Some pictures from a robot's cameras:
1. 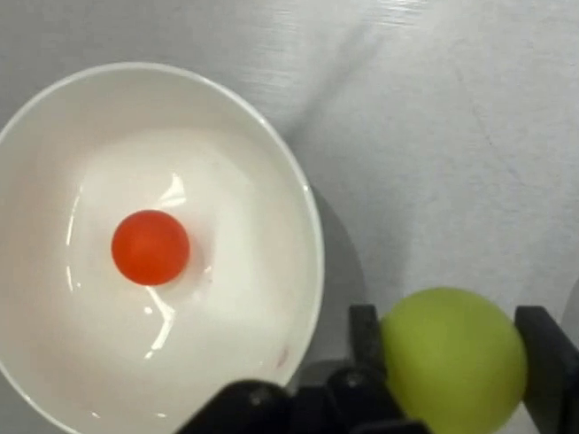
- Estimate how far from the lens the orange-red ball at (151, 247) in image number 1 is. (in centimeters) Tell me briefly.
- Around 32.8 cm.
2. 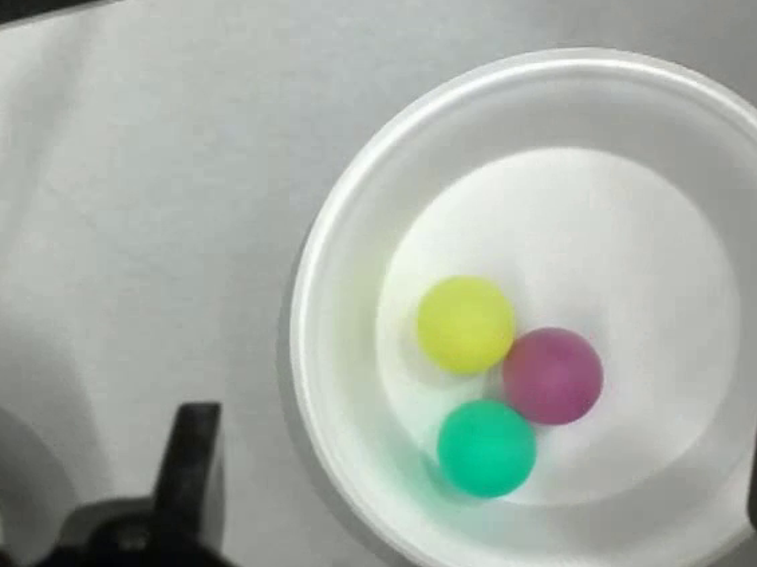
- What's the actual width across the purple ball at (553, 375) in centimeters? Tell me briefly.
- Somewhere near 3.9 cm.
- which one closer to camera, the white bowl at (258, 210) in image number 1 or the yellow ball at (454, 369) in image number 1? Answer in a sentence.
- The closer one is the yellow ball.
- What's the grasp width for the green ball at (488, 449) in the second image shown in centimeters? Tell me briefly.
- Around 3.9 cm, I'd say.
